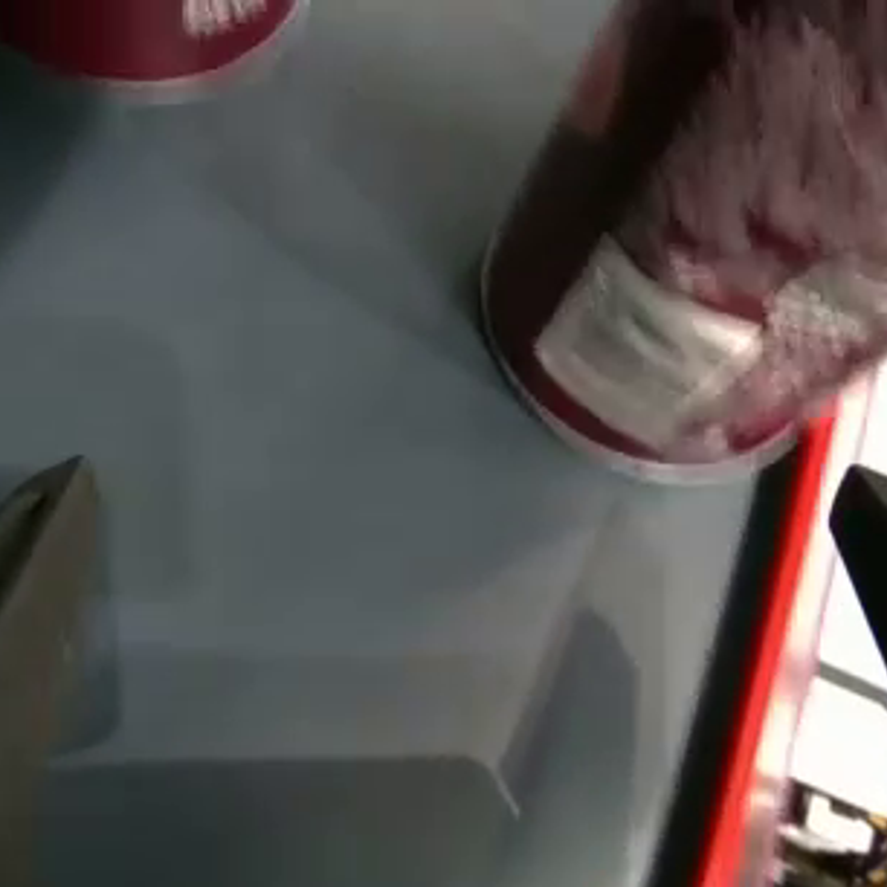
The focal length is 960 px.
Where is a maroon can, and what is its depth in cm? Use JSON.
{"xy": [155, 47], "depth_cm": 16.0}
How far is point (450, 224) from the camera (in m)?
0.173
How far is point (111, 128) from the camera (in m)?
0.169
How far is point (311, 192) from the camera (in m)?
0.171
